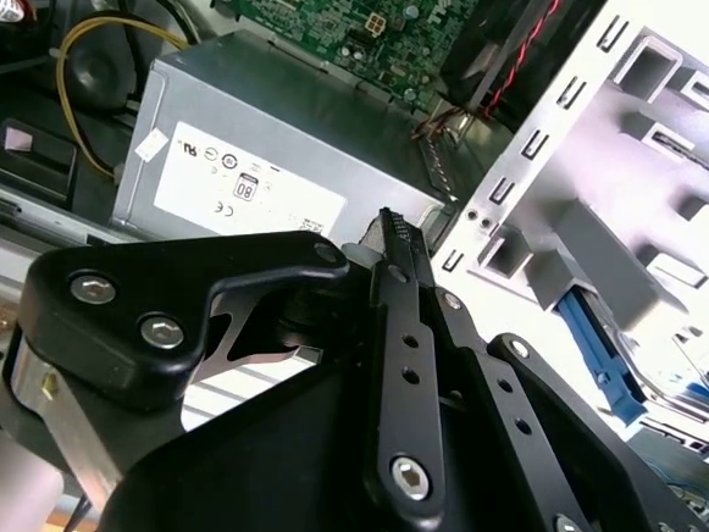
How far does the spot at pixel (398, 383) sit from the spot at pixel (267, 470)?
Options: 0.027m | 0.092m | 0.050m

0.027m

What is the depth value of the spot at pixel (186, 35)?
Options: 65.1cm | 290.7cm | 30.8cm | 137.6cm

30.8cm

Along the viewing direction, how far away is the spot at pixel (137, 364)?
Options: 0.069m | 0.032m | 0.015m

0.069m

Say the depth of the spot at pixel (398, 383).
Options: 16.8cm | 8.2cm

8.2cm

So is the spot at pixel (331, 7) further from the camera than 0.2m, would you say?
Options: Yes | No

Yes

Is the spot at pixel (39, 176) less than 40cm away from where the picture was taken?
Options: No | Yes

Yes

